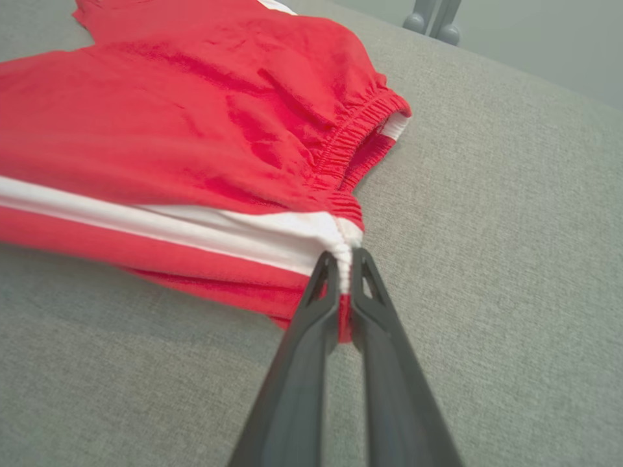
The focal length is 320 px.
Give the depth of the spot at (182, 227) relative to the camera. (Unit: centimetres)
The depth at the spot at (182, 227) is 14.8 cm.
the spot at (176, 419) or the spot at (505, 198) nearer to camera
Between the spot at (176, 419) and the spot at (505, 198), the one closer to the camera is the spot at (176, 419).
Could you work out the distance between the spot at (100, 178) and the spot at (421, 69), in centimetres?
The spot at (100, 178) and the spot at (421, 69) are 27.7 cm apart.
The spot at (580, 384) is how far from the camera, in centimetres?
Along the camera's viewing axis, the spot at (580, 384) is 17.5 cm out.
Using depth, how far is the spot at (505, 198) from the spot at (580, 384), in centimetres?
The distance from the spot at (505, 198) to the spot at (580, 384) is 12.8 cm.
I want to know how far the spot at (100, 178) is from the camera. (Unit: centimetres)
Measured from the camera, the spot at (100, 178) is 15.3 cm away.
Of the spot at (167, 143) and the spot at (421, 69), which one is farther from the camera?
From the camera's viewpoint, the farther of the spot at (421, 69) and the spot at (167, 143) is the spot at (421, 69).
